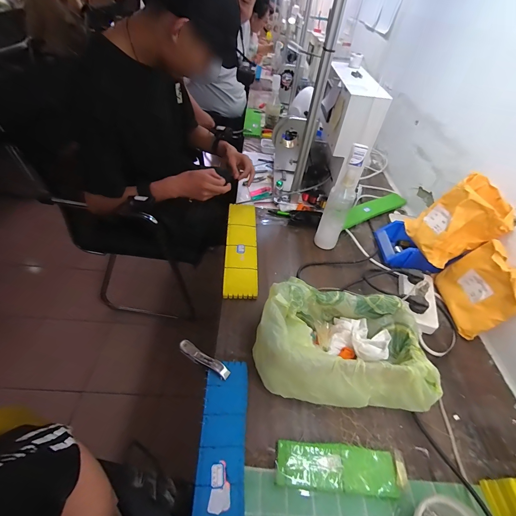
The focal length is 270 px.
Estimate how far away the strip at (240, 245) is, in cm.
72.7
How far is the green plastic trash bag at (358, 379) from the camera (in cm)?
49.1
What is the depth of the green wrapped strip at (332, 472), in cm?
40.9
